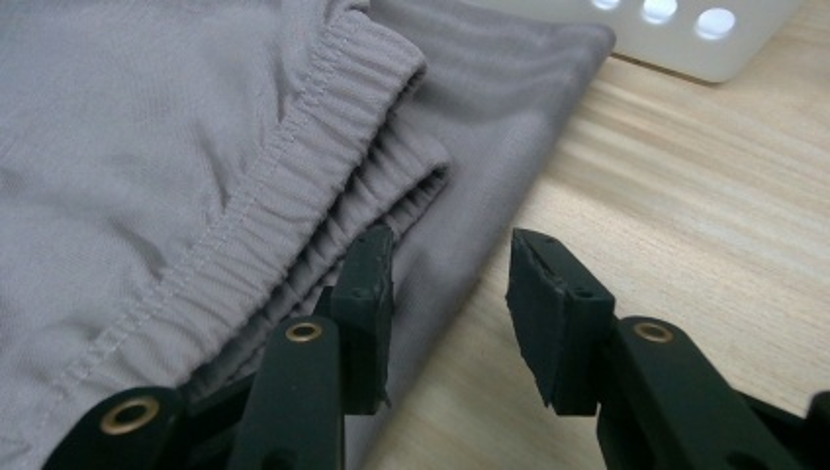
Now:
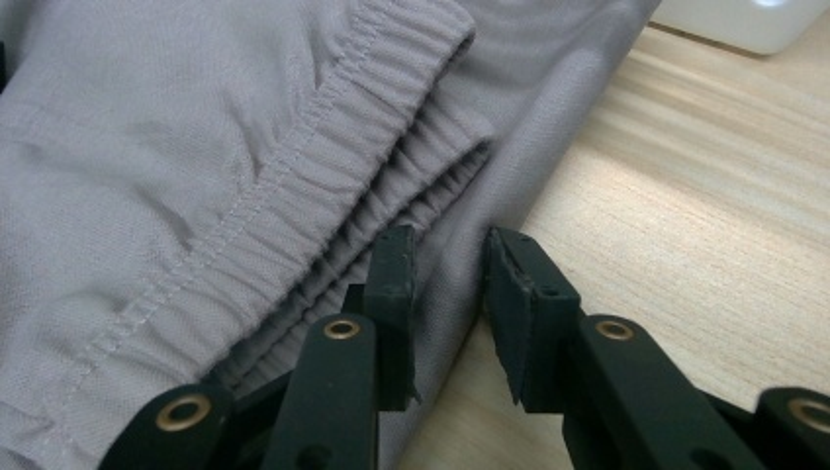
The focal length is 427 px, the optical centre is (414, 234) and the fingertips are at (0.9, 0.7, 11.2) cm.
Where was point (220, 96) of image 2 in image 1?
[192, 129]
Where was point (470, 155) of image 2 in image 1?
[428, 181]
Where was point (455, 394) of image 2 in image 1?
[423, 400]
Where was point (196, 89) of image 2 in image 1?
[171, 121]
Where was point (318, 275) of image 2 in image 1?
[280, 299]
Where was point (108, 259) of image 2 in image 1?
[86, 290]
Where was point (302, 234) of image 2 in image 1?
[263, 262]
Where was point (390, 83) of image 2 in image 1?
[346, 116]
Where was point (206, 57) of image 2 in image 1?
[181, 90]
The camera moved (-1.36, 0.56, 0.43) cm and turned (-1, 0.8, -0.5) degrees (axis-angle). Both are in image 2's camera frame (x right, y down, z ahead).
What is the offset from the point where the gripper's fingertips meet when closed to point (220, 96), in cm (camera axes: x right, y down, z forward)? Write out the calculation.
Same point in image 1: (192, 129)
Lens distortion: small
Corrected for the turn = (192, 129) rotated by (1, -0.8, 0.5) degrees = (184, 118)
Parallax in x = 184 − 220 = -36 px
Pixels from centre = 184 − 414 = -230 px
Depth = (focal length × move right − pixels from centre × move ahead) / parallax = (427 × (-1.36) − (-230) × 0.43) / (-36) = (-580.72 − (-98.9)) / (-36) = -481.82 / (-36) = 13.4 cm
Right of the camera = (x − centre x) × depth / focal length = (220 − 414) × 13.4 / 427 = -6.1 cm
Down from the camera = (y − centre y) × depth / focal length = (96 − 234) × 13.4 / 427 = -4.3 cm
Offset = (right, down, depth) − fingertips = (-6.1, -4.3, 13.4) − (0.9, 0.7, 11.2) = (-7.0, -5.0, 2.2) cm
Between the fingers? no
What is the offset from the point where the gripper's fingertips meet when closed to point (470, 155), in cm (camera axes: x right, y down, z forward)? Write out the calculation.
Same point in image 1: (428, 181)
Lens distortion: small
Corrected for the turn = (428, 181) rotated by (1, -0.8, 0.5) degrees = (423, 174)
Parallax in x = 423 − 470 = -47 px
Pixels from centre = 423 − 414 = 9 px
Depth = (focal length × move right − pixels from centre × move ahead) / parallax = (427 × (-1.36) − 9 × 0.43) / (-47) = (-580.72 − 3.87) / (-47) = -584.59 / (-47) = 12.4 cm
Right of the camera = (x − centre x) × depth / focal length = (470 − 414) × 12.4 / 427 = 1.6 cm
Down from the camera = (y − centre y) × depth / focal length = (155 − 234) × 12.4 / 427 = -2.3 cm
Offset = (right, down, depth) − fingertips = (1.6, -2.3, 12.4) − (0.9, 0.7, 11.2) = (0.7, -3.0, 1.2) cm
Between the fingers? no
